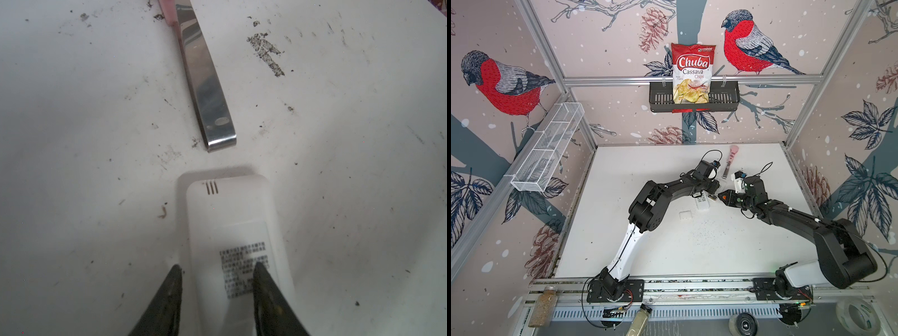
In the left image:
* **the white remote @ x=233, y=233 observed depth:** 10.3 centimetres.
* **the spot at pixel x=293, y=250 depth value:** 12.5 centimetres.
* **nearer item, the spot at pixel x=211, y=117 vs the spot at pixel x=420, y=68:** The spot at pixel x=211, y=117.
* **the table @ x=64, y=145 depth value:** 10.9 centimetres.
* **camera-to-spot at pixel x=82, y=184 distance:** 10.6 centimetres.
* **the table @ x=64, y=145 distance from the spot at pixel x=343, y=32:** 27.3 centimetres.
* **straight-line distance the spot at pixel x=211, y=117 to the white remote @ x=233, y=233:** 6.8 centimetres.
* **camera-to-spot at pixel x=22, y=258 distance:** 9.1 centimetres.
